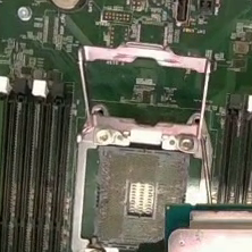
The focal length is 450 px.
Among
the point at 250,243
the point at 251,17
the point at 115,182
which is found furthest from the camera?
the point at 115,182

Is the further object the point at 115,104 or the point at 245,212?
the point at 115,104

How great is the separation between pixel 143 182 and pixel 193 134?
0.134ft

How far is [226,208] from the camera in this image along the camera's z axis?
149 millimetres

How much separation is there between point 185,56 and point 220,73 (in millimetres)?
22

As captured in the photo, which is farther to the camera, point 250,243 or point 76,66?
point 76,66

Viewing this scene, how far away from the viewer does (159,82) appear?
0.842 feet

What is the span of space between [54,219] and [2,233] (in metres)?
0.031

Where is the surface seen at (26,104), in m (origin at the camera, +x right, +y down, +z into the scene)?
(-0.054, -0.012, 0.265)

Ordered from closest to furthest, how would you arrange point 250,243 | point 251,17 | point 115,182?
point 250,243 → point 251,17 → point 115,182

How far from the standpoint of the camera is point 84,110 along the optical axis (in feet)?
0.872

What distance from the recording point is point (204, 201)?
10.26 inches

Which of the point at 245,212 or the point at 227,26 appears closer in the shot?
the point at 245,212

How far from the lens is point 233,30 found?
9.70 inches

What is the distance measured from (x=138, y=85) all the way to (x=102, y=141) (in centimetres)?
3.7

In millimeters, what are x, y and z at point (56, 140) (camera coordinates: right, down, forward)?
(-39, 8, 269)

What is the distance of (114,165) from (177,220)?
0.118 m

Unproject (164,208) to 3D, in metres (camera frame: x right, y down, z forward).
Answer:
(0.022, 0.047, 0.264)

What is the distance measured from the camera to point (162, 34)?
25.3 cm

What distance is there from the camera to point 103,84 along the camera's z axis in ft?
0.859

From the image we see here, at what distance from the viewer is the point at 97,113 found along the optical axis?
262 mm

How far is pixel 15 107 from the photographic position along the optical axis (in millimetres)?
267

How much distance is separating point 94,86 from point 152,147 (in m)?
0.048
